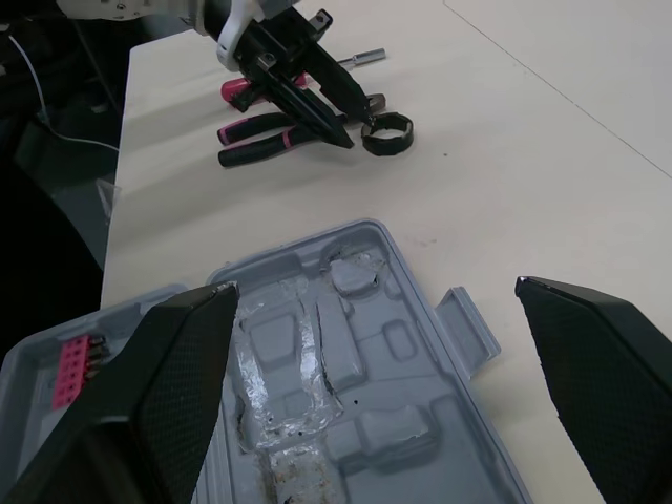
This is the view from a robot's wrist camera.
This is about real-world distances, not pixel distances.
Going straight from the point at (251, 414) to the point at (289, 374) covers 1.1 inches.
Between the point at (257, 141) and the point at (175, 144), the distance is 4.2 inches.
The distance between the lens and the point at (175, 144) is 16.0 inches.
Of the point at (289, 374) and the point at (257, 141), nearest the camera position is the point at (289, 374).
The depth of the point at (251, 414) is 8.4 inches.
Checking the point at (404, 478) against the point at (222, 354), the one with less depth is the point at (222, 354).
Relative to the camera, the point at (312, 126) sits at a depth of 12.5 inches.
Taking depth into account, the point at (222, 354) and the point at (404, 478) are 5.3 inches apart.
